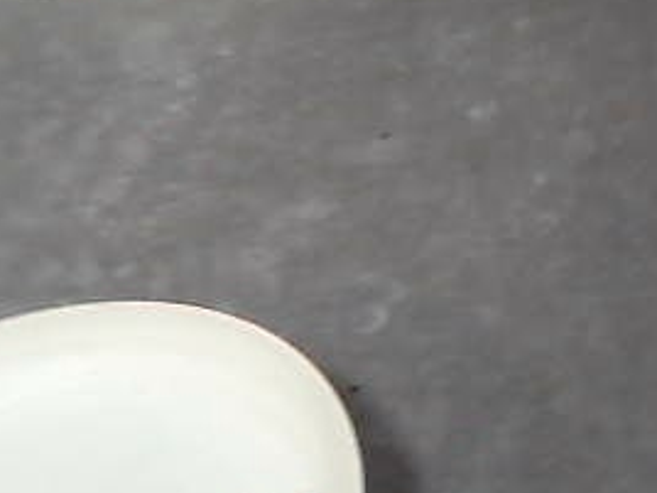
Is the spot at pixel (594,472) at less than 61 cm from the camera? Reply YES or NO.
YES
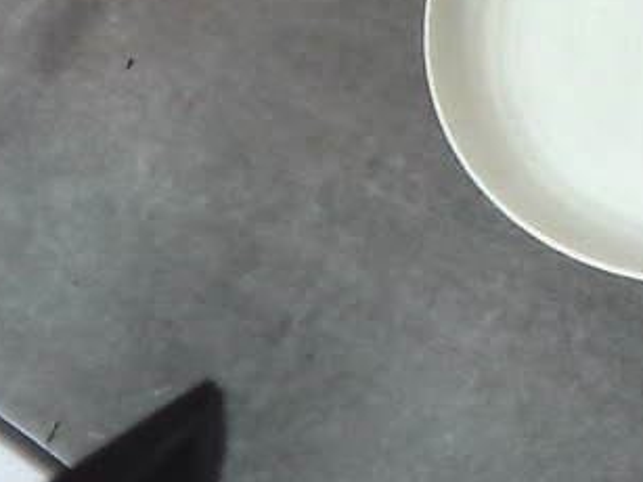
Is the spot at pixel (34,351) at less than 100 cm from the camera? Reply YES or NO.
YES
